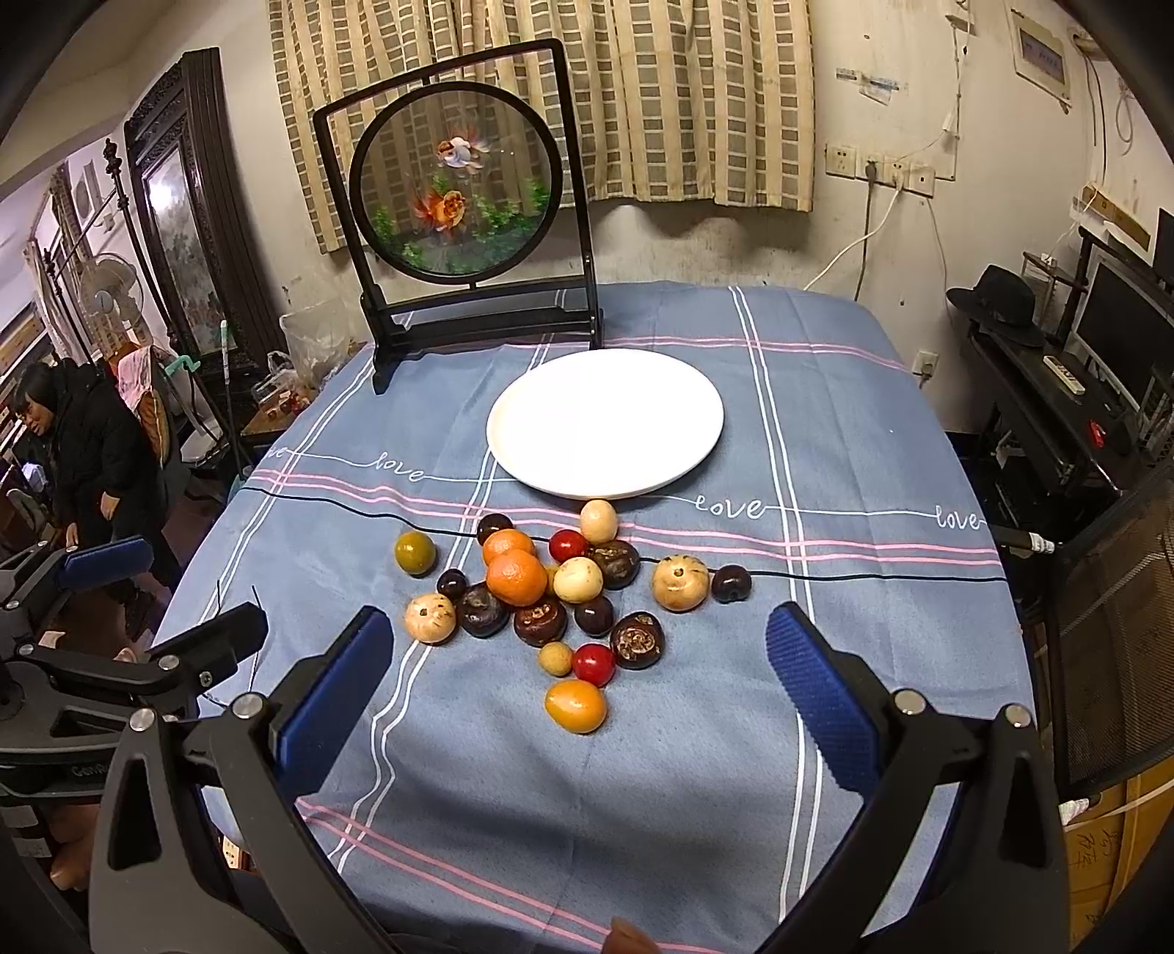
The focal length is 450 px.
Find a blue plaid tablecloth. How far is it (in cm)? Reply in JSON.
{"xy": [844, 440], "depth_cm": 43.2}
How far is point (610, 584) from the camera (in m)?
0.362
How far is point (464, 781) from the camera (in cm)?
25.8
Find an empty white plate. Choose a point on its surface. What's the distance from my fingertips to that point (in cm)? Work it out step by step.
Where the fingertips would meet: pixel (585, 603), depth ≈ 12.9 cm
Empty white plate: pixel (515, 433), depth ≈ 50.5 cm
Ahead = object depth - fingertip depth = 50.5 - 12.9 = 37.6 cm
Right of the fingertips ≈ -7.6 cm
Down from the fingertips ≈ -8.9 cm
Distance = √(ahead² + right² + down²) = √(37.6² + (-7.6)² + (-8.9)²) = 39.4 cm
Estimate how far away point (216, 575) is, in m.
0.412
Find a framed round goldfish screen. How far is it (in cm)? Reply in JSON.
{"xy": [453, 199], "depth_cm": 50.5}
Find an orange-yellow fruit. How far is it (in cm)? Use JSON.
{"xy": [577, 707], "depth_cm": 27.2}
